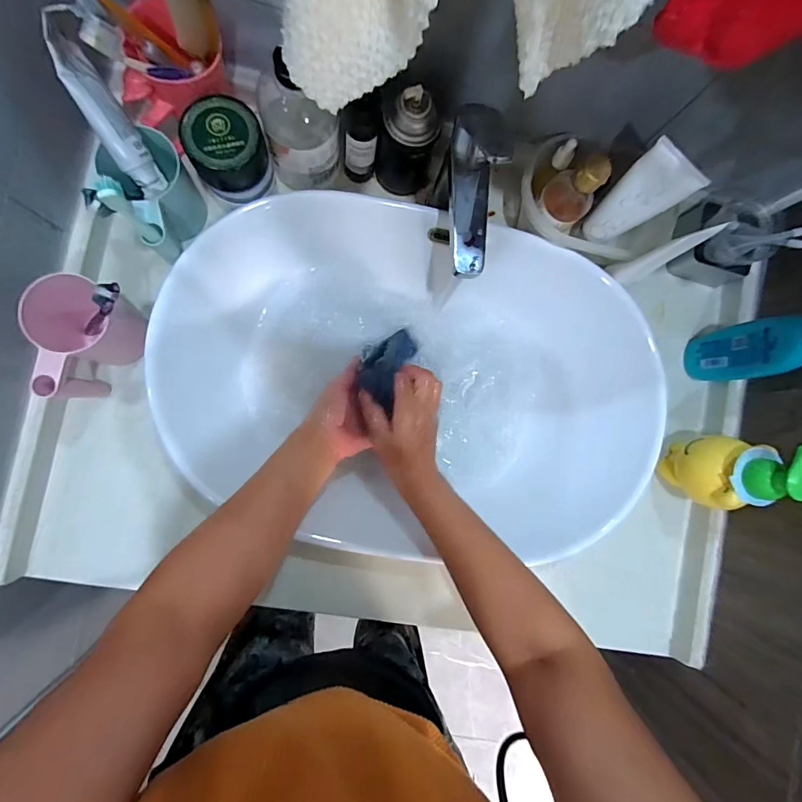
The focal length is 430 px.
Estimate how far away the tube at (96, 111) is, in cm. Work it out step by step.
Endpoints: (48, 6), (149, 196)
Real size: about 19.4 cm
Size in pixels = sqrt((149 - 48)^2 + (196 - 6)^2) = 215 px
Distance = focal length * real size / size in pixels = 430 * 19.4 / 215 = 38.8 cm
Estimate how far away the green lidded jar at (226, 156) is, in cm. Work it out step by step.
Endpoints: (200, 98), (252, 202)
Real size: about 12.0 cm
Size in pixels = sqrt((252 - 200)^2 + (202 - 98)^2) = 116 px
Distance = focal length * real size / size in pixels = 430 * 12.0 / 116 = 44.5 cm
